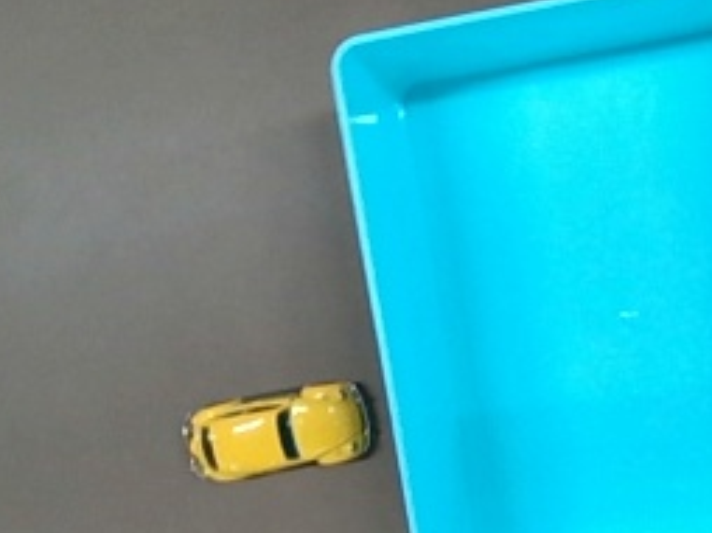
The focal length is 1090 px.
If you measured the car with a tape, what would you get along its longest side in mm?
Answer:
107
What's the minimum gripper opening that fits around the car in mm?
Answer:
41
Compute the depth of the car in camera coordinates. I need it in mm.
Answer:
611
Range to the bin in mm?
Answer:
535
